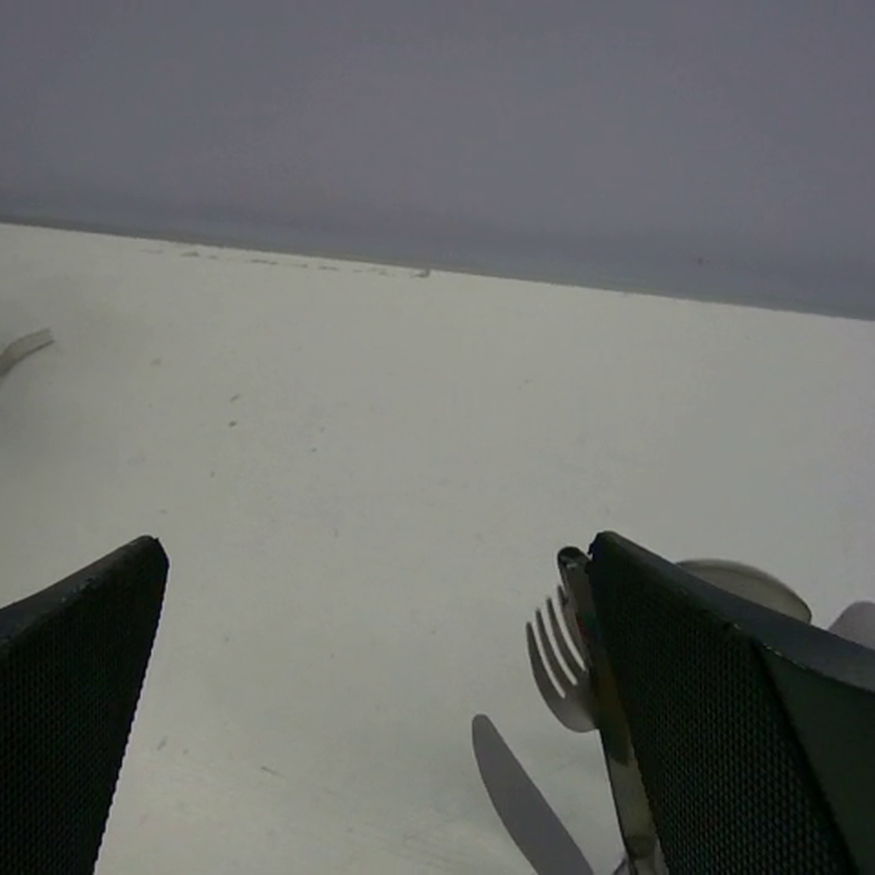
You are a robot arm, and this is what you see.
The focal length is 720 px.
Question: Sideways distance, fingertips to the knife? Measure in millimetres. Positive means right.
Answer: 52

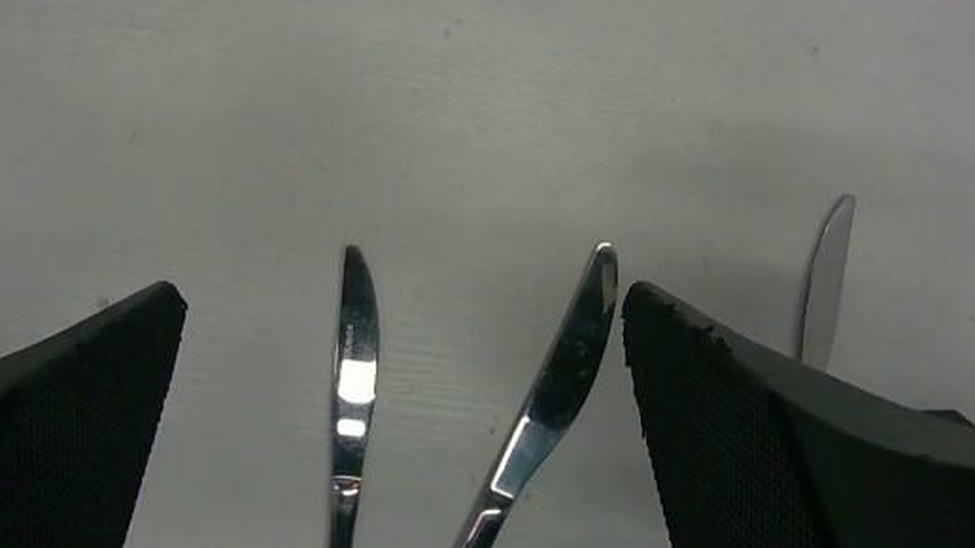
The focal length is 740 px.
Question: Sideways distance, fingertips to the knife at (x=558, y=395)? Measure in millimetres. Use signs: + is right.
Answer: 60

